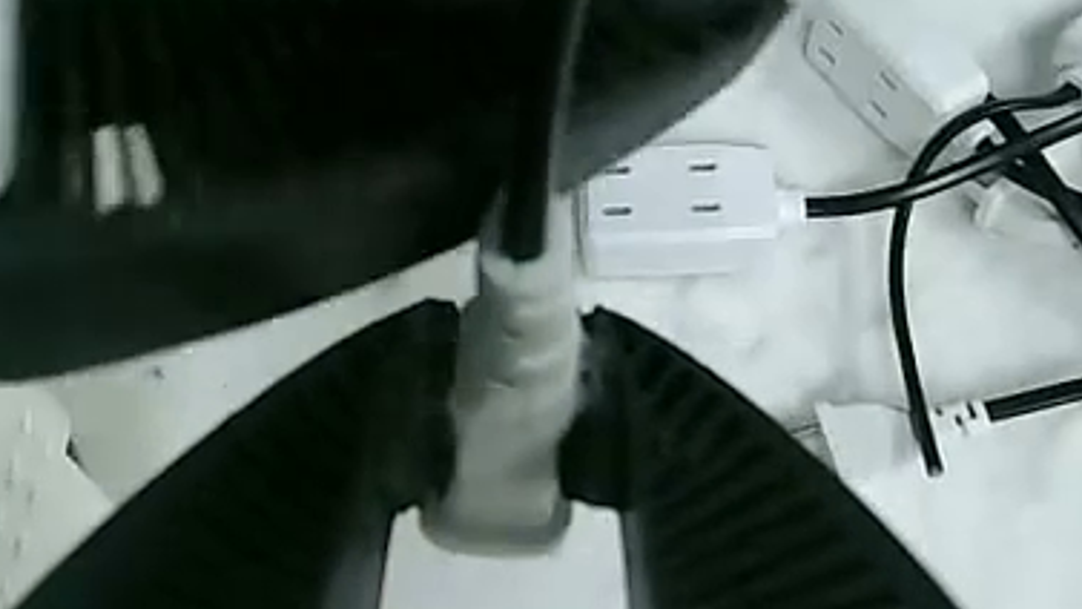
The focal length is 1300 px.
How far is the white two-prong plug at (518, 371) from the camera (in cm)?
12.4
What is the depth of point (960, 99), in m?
0.332
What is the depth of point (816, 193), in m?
0.345
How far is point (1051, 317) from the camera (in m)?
0.324
